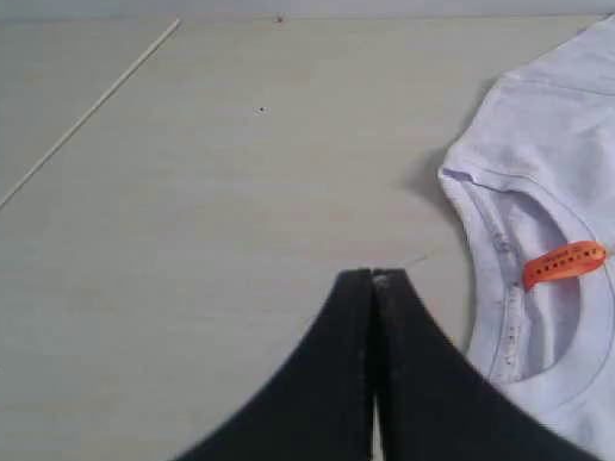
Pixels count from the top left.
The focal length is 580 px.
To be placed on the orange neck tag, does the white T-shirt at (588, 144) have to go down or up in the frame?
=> Down
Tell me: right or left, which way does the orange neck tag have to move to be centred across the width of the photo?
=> Left
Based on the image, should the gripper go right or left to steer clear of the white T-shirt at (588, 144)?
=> Left
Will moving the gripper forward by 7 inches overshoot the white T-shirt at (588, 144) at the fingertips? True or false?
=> False
